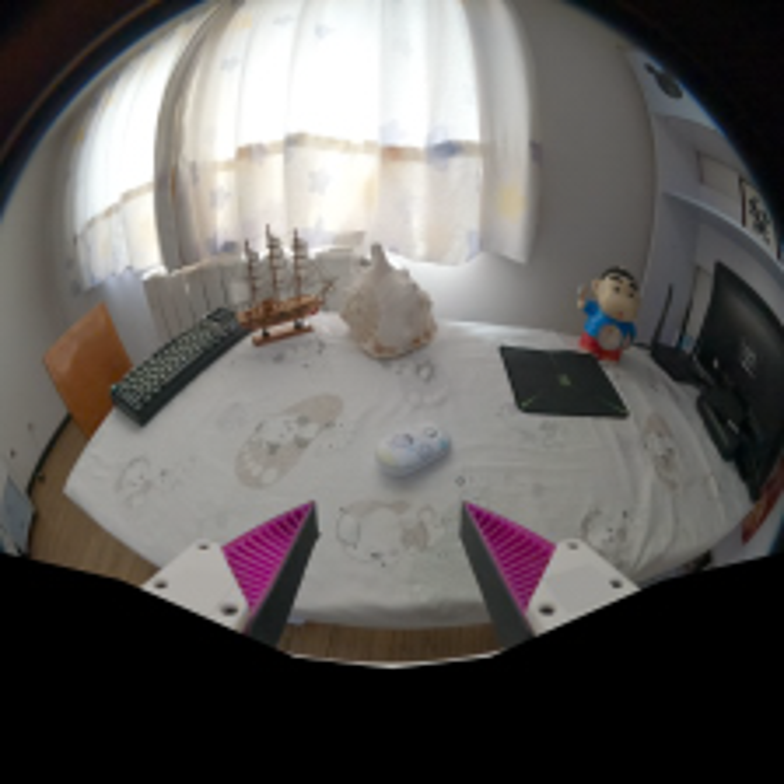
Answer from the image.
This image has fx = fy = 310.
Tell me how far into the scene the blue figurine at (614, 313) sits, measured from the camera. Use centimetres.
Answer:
50.8 cm
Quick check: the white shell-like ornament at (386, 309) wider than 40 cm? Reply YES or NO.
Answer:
NO
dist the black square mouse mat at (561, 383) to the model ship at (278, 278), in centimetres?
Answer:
57.5 cm
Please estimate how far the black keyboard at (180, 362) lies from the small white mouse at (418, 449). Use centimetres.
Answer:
45.1 cm
